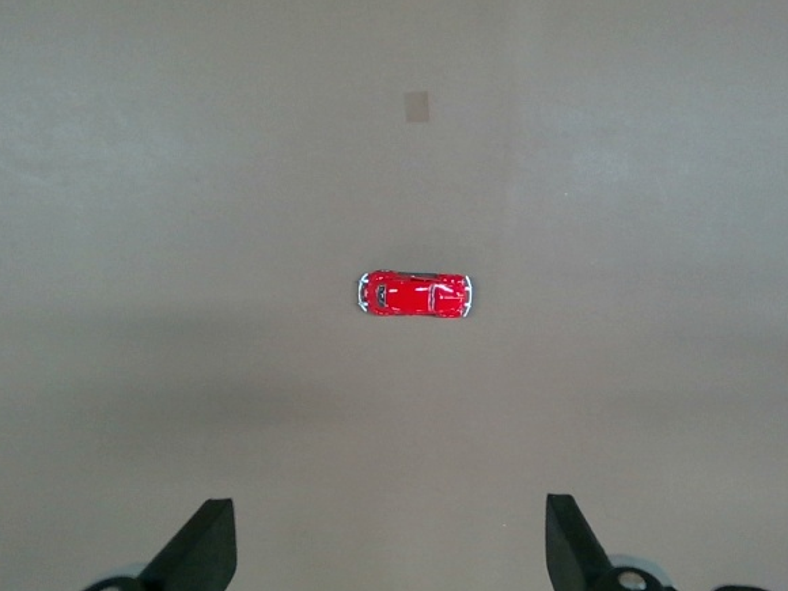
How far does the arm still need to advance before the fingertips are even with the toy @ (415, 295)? approx. 37.8 centimeters
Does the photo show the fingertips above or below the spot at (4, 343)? below
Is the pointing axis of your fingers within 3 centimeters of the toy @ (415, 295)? no
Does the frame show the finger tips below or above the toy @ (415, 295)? below
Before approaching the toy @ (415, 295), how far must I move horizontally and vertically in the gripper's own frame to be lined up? left 0.2 centimeters; up 4.2 centimeters
